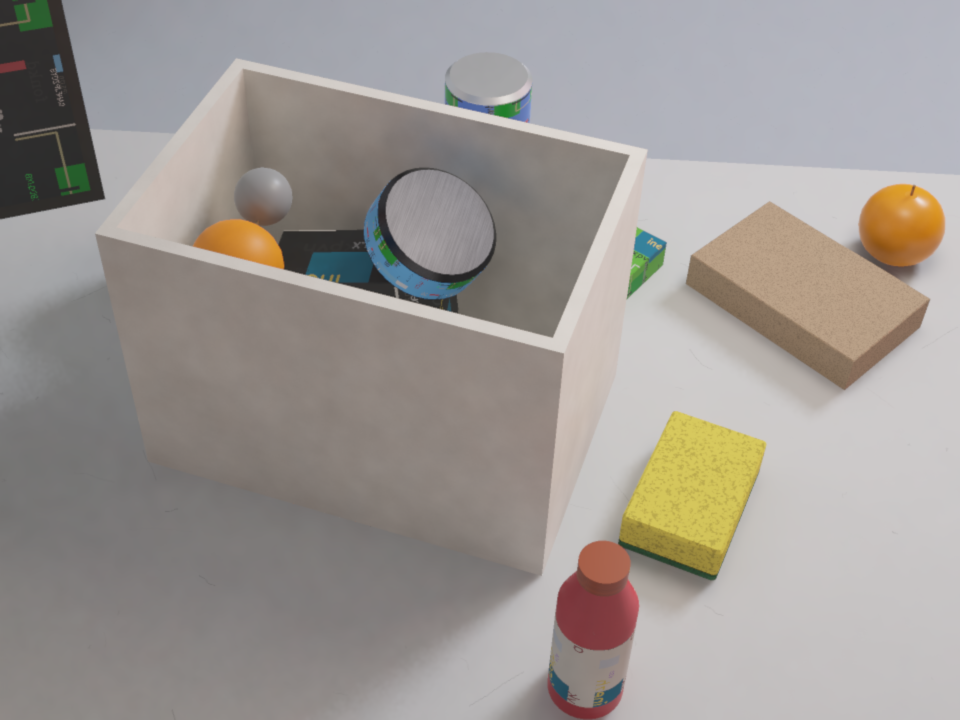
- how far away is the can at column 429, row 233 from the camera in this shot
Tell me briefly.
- Depth: 90.1 cm.
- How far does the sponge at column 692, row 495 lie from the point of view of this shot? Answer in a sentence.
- That's 95.6 cm.
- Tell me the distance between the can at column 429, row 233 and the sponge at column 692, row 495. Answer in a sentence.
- That's roughly 25.8 cm.
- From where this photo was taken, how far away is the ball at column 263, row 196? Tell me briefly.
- Somewhere near 93.2 cm.
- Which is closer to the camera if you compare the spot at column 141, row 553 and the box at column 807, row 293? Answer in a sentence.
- The spot at column 141, row 553 is closest.
